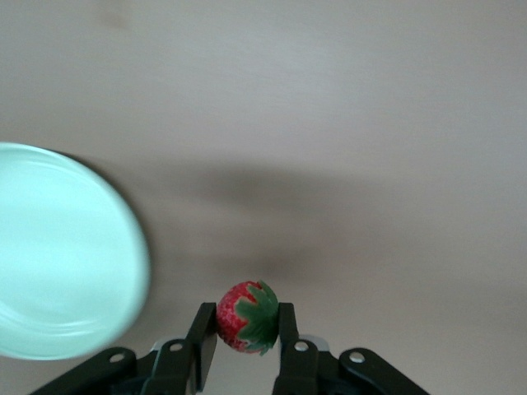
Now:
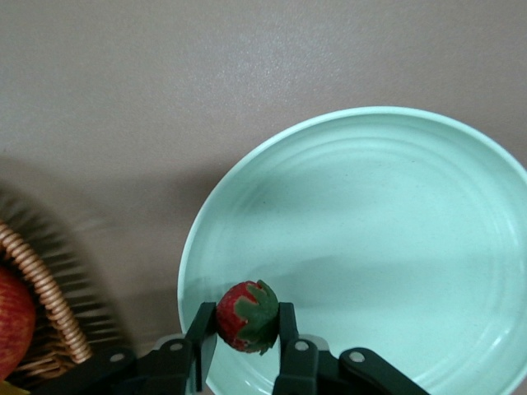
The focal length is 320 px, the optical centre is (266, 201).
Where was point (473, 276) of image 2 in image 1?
[115, 268]
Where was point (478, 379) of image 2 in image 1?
[99, 329]
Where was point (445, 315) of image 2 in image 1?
[95, 286]
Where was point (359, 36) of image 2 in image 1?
[66, 104]
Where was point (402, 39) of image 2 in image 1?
[92, 114]
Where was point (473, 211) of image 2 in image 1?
[117, 228]
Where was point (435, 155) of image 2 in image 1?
[93, 187]
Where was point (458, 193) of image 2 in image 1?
[109, 214]
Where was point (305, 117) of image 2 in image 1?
[27, 139]
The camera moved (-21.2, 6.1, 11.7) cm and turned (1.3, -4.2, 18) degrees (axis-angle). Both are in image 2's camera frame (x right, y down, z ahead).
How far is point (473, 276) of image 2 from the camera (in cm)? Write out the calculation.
In image 1: (115, 268)
Lens distortion: small
Corrected for the turn = (115, 268) rotated by (-1.3, 4.2, -18) degrees = (170, 312)
Disparity in x = 170 - 473 = -303 px
Pixels from centre = 170 - 266 = -96 px
Depth = (focal length * move right - pixels from centre * move ahead) / disparity = (320 * (-21.2) - (-96) * 11.7) / (-303) = (-6784 - (-1123.2)) / (-303) = -5660.8 / (-303) = 18.7 cm
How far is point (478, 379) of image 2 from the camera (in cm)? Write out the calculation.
In image 1: (99, 329)
Lens distortion: small
Corrected for the turn = (99, 329) rotated by (-1.3, 4.2, -18) degrees = (173, 375)
Disparity in x = 173 - 478 = -305 px
Pixels from centre = 173 - 266 = -93 px
Depth = (focal length * move right - pixels from centre * move ahead) / disparity = (320 * (-21.2) - (-93) * 11.7) / (-305) = (-6784 - (-1088.1)) / (-305) = -5695.9 / (-305) = 18.7 cm
